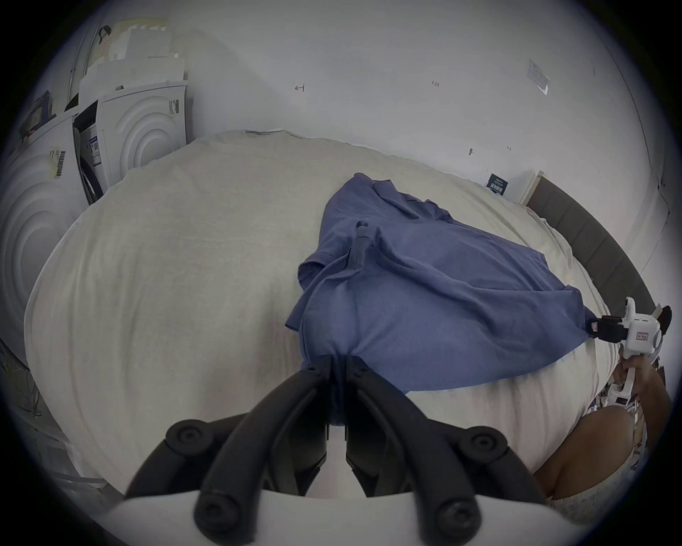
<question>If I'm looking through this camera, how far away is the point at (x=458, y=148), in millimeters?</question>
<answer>Its depth is about 877 mm.</answer>
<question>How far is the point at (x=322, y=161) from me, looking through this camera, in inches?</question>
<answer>Somewhere near 20.0 in.</answer>
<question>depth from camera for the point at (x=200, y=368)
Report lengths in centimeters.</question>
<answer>Roughly 13.0 cm.</answer>
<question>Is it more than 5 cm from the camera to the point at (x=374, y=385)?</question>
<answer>yep</answer>
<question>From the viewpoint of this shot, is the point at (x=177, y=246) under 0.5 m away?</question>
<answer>yep</answer>
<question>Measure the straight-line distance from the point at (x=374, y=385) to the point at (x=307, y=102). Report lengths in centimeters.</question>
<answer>112.7 cm</answer>
